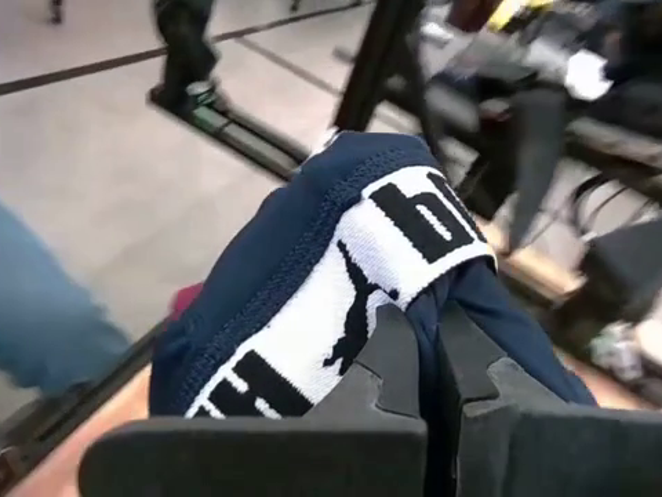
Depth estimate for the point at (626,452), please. Roughly 33mm.
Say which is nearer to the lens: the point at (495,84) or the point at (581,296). Pretty sure it's the point at (495,84).
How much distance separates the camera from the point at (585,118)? The depth is 216mm.
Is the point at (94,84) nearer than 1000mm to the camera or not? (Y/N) N
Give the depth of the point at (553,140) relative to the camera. Depth: 215mm.
